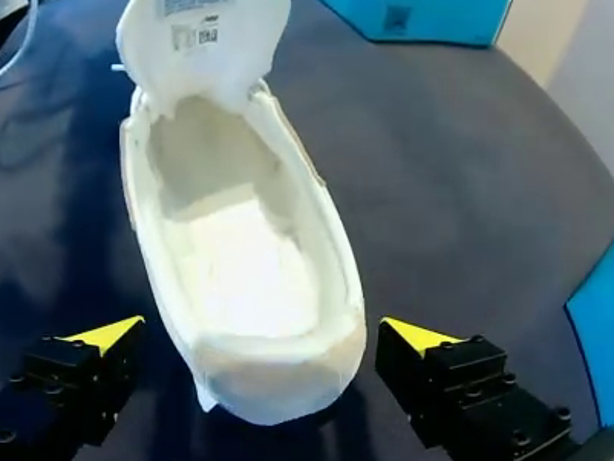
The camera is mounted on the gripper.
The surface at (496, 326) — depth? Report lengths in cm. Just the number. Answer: 21.4
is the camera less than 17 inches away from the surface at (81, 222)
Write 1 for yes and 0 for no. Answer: 1
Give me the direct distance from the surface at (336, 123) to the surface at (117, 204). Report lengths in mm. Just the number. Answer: 209
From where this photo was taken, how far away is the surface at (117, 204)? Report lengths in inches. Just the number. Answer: 8.8
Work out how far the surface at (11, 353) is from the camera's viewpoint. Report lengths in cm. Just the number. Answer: 14.8
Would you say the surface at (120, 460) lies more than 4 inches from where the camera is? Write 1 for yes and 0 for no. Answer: 1
